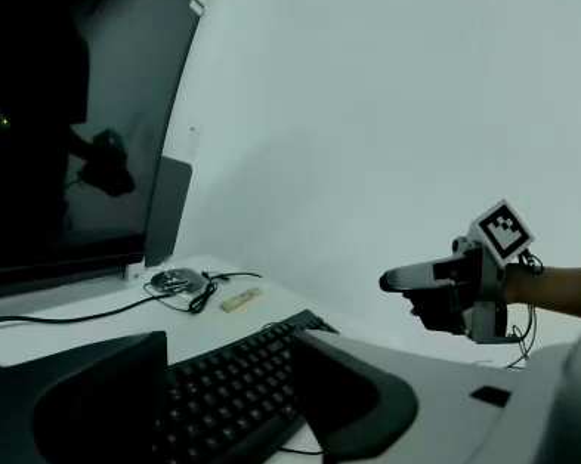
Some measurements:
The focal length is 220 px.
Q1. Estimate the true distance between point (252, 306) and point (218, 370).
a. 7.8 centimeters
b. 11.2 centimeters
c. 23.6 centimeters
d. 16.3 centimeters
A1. c

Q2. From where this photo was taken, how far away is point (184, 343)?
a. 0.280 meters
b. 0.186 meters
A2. a

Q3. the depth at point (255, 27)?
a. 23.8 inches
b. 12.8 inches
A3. a

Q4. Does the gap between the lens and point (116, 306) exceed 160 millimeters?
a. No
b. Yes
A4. b

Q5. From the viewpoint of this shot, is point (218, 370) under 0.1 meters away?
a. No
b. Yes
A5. a

